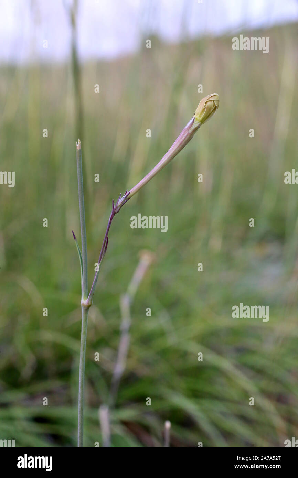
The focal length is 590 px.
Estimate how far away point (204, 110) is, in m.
0.107
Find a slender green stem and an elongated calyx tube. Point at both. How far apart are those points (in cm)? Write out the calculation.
Slender green stem: at (83, 302), depth: about 10.8 cm
Elongated calyx tube: at (179, 143), depth: about 10.6 cm
Difference in the image plane: about 3.4 cm
Depth difference = 10.8 - 10.6 = 0.2 cm
Straight-line distance = sqrt(difference in the image plane^2 + depth difference^2) = sqrt(3.4^2 + 0.2^2) = 3.4 cm
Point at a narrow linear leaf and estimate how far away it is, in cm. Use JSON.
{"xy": [79, 253], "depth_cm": 11.3}
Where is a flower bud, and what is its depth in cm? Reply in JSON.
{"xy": [206, 108], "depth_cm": 10.7}
